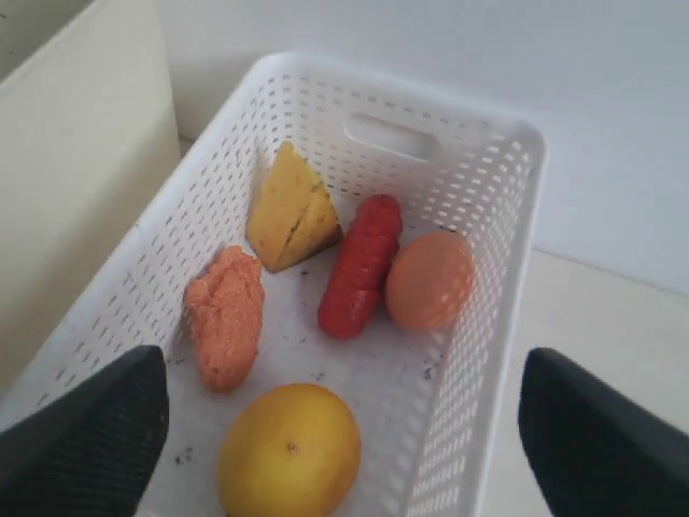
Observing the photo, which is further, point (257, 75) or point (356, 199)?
point (356, 199)

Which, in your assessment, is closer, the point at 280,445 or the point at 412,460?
the point at 280,445

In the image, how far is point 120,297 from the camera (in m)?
0.20

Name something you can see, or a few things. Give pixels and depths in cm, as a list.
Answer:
- sausage (361, 265): 26.8 cm

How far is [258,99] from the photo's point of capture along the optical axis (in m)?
0.27

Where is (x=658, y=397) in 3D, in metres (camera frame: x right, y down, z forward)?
(0.161, 0.082, 0.273)

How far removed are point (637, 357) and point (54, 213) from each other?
0.948 ft

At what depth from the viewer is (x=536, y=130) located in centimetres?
24.8

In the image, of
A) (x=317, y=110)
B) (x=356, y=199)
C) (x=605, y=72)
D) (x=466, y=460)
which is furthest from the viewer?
(x=356, y=199)

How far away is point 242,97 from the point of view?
25.0 cm

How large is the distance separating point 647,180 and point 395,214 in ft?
0.40

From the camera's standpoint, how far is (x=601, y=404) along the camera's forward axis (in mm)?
91

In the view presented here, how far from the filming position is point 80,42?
18.4 centimetres

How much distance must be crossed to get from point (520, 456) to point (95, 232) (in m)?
0.22

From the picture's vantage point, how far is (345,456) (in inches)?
7.94

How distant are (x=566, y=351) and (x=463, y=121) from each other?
0.13 metres

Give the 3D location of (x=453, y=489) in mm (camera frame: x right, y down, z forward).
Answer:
(36, 82, 174)

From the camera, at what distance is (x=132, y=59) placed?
0.22m
